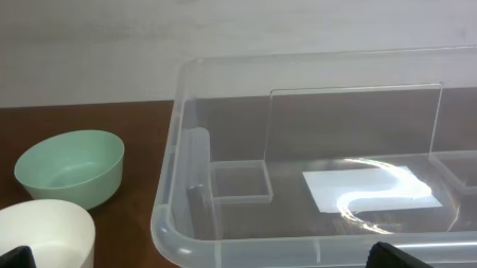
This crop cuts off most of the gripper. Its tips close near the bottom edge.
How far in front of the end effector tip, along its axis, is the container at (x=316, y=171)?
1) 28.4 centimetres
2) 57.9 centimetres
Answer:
1
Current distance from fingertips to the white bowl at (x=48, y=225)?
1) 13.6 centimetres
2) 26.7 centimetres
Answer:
2
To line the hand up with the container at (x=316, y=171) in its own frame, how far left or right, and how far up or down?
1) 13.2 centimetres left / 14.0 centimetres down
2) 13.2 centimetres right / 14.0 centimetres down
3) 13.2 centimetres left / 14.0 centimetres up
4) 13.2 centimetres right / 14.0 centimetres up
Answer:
2
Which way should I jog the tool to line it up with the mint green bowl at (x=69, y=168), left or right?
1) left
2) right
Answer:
1
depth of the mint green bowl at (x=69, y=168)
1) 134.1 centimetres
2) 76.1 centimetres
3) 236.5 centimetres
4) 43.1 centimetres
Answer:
4
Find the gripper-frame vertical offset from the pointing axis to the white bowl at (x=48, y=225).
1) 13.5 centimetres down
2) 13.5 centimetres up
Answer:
1
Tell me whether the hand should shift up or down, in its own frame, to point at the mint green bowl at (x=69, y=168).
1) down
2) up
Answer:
1
